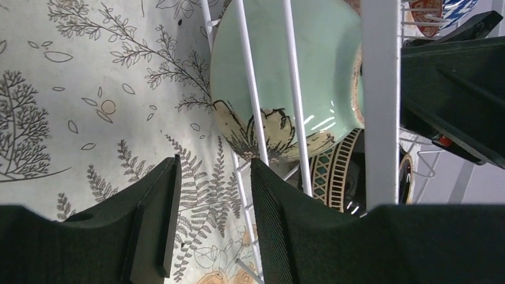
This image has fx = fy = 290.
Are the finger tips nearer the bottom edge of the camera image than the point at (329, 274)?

No.

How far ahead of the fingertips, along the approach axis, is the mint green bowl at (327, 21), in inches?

Around 2.0 inches.

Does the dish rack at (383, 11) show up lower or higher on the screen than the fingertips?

Higher.

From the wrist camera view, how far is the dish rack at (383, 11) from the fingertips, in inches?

Around 3.8 inches.

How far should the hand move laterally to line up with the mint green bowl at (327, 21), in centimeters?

5.7 centimeters right.

